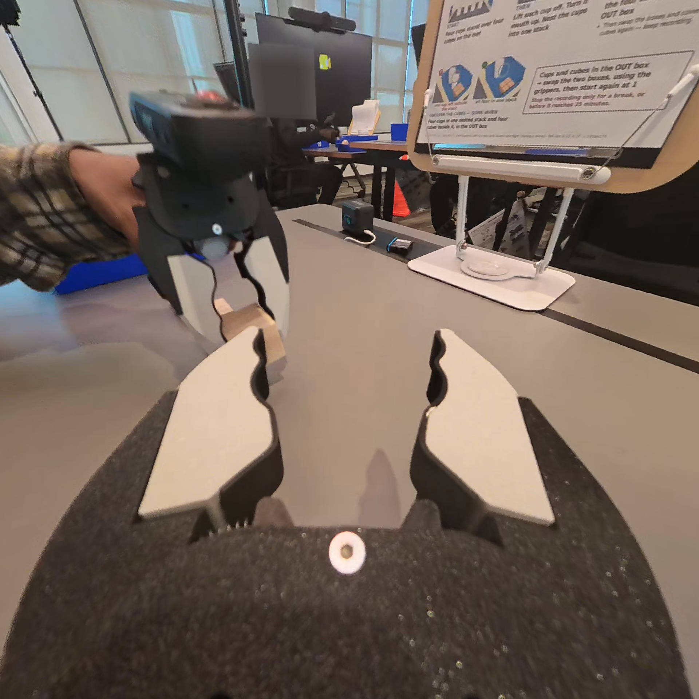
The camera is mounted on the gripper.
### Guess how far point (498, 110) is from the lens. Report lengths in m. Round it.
0.36 m.

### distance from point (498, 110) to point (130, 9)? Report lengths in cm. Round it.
Somewhere around 549 cm.

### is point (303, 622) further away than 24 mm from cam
yes

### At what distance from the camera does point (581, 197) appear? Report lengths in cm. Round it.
Estimated at 110 cm.

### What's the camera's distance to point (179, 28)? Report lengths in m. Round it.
Close to 3.71 m.

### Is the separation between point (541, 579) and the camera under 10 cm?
yes

